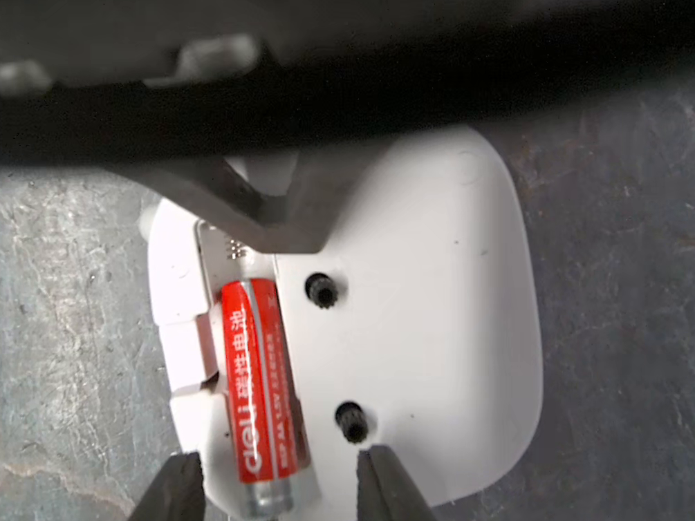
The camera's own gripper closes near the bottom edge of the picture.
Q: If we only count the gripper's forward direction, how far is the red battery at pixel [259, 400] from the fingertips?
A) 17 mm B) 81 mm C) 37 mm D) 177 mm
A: A)
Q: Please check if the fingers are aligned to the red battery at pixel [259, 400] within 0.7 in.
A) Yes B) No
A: A)
